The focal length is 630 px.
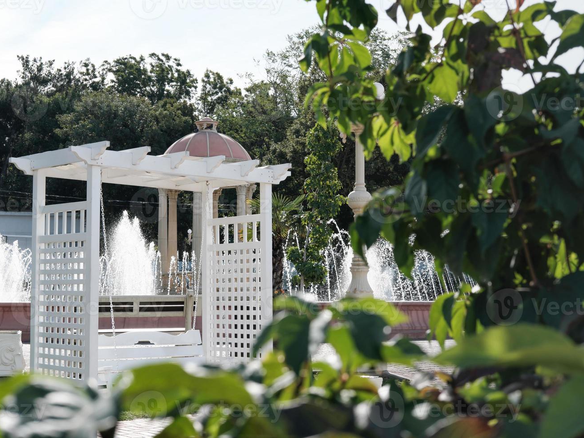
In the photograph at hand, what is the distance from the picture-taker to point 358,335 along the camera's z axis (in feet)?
1.96

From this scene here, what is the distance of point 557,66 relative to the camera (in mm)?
1034

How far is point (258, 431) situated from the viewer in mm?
579

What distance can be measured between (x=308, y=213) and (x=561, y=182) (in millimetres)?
17214

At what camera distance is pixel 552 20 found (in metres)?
1.07

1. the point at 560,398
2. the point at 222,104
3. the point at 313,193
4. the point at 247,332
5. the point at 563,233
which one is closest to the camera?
the point at 560,398

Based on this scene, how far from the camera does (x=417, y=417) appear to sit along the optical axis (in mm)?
725

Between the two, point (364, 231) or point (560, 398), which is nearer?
point (560, 398)

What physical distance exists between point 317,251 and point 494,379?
52.7ft

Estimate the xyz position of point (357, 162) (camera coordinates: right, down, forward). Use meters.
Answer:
(0.87, -0.75, 8.35)

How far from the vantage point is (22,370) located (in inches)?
334

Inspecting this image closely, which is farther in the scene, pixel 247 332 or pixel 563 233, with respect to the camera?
pixel 247 332

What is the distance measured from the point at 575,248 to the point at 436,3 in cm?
54

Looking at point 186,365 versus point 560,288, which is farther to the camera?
point 560,288

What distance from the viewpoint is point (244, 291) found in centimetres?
761

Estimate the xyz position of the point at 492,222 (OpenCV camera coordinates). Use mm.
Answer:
(274, 5, 859)

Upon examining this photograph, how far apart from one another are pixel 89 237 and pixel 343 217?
2278 cm

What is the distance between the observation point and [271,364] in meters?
0.75

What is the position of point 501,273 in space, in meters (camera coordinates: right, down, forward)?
(0.35, 0.09, 1.05)

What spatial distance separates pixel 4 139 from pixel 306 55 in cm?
4151

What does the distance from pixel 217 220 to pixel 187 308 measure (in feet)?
12.1

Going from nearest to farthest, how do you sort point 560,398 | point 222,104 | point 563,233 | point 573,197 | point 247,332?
point 560,398 → point 573,197 → point 563,233 → point 247,332 → point 222,104

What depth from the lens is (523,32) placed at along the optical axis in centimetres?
124
